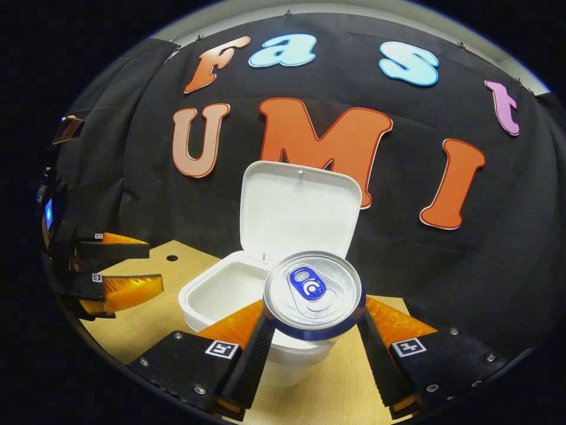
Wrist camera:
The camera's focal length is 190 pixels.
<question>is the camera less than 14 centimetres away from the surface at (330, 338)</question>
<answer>yep</answer>
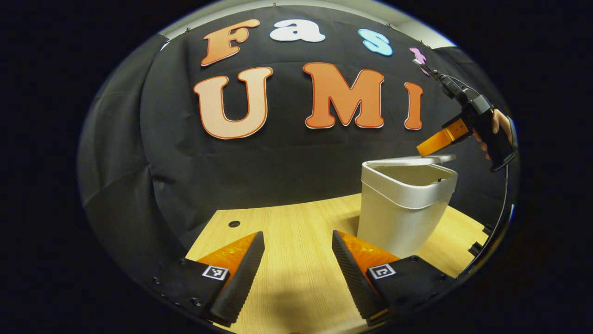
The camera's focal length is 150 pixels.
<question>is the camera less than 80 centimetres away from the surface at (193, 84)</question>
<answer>yep</answer>
